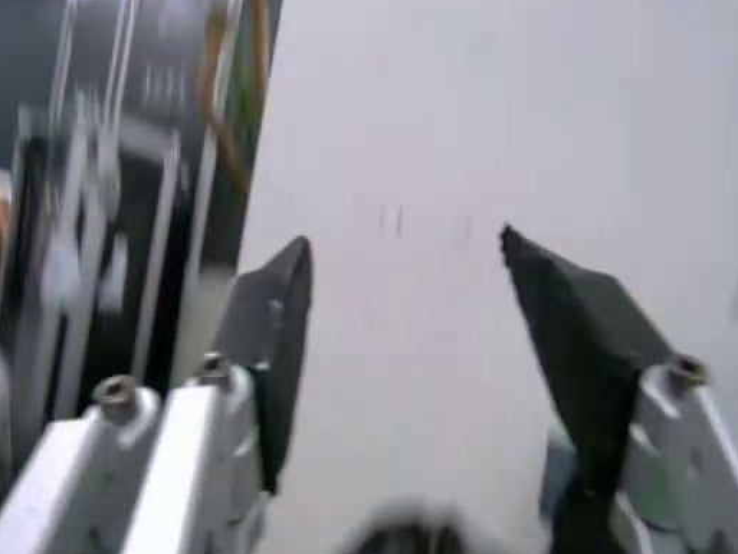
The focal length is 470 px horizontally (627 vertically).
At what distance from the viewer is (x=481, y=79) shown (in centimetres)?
57.7

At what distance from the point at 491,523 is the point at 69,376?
959 millimetres

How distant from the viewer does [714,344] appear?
16.48 inches

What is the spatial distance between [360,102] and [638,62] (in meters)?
0.36

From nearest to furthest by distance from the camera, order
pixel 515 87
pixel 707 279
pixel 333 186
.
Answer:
pixel 707 279, pixel 515 87, pixel 333 186

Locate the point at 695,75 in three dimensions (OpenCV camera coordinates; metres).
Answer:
(0.311, -0.144, 0.442)

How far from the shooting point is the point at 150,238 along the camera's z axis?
44.23 inches

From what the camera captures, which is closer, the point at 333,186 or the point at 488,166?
the point at 488,166

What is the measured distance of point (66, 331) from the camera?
1.02 meters

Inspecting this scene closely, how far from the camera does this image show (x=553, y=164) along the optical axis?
51.8 cm

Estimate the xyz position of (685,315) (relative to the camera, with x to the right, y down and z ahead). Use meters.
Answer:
(0.293, 0.027, 0.434)

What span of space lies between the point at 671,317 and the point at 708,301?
31mm

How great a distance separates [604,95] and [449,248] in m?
0.21

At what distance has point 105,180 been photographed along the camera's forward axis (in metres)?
1.04

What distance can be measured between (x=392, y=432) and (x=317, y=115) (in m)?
0.39

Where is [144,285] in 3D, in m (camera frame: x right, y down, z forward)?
(-0.552, 0.016, 1.129)

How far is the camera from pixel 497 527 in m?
0.52

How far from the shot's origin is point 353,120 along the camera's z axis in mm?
698

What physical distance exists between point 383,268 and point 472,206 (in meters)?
0.14

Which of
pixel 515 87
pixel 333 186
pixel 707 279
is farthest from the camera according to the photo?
pixel 333 186

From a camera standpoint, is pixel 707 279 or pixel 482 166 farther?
pixel 482 166

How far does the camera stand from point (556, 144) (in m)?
0.52

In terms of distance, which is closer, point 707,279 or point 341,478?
point 707,279
